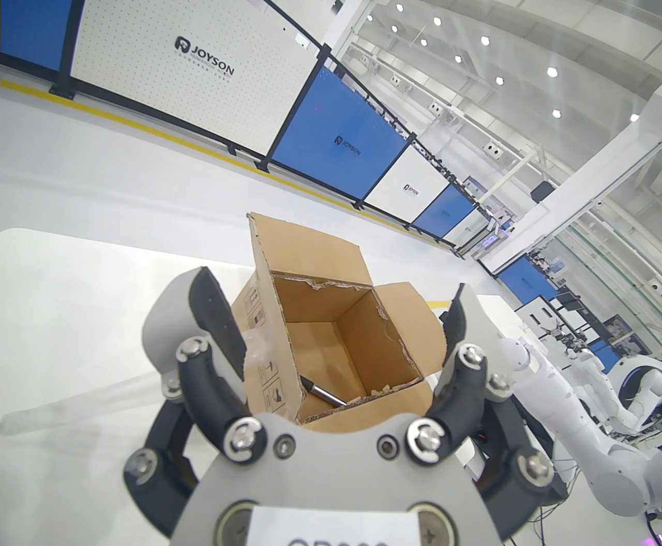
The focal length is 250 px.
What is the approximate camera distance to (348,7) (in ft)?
16.511

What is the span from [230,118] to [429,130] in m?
6.706

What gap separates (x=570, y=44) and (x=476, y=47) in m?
2.278

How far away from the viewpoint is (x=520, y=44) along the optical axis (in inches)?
216.84

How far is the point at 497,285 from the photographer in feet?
17.870

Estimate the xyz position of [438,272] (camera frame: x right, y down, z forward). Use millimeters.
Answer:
(1522, -12, 3685)

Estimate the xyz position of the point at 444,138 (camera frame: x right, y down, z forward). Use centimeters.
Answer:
(305.6, -385.4, 690.9)

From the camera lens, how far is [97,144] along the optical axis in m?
1.331

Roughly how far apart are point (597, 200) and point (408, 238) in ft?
12.559

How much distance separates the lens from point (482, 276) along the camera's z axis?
5.330 meters

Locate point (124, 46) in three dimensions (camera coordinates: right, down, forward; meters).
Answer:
(-1.318, -1.413, 1.376)

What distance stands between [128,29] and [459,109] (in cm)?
782.1

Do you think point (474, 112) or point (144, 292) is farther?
point (474, 112)

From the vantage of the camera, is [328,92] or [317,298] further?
[328,92]

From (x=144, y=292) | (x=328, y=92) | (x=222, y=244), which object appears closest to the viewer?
(x=144, y=292)

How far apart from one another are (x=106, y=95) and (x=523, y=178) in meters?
7.856

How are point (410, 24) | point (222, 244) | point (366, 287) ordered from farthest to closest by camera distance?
point (410, 24) → point (222, 244) → point (366, 287)

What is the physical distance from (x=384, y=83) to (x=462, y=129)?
2536mm

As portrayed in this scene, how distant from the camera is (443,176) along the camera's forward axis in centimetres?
348.2

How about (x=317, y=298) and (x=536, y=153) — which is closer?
(x=317, y=298)

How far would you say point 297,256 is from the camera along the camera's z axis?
18.58 inches

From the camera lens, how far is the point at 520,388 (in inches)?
21.44

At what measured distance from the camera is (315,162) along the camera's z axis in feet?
8.587
